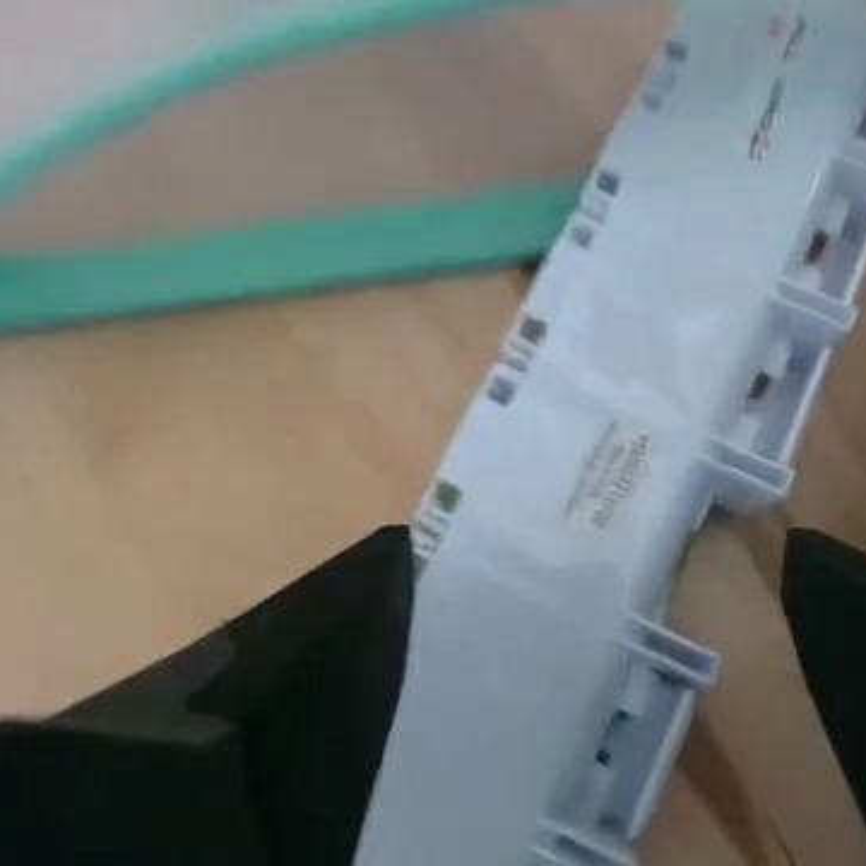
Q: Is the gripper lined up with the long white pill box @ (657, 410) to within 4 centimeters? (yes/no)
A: yes
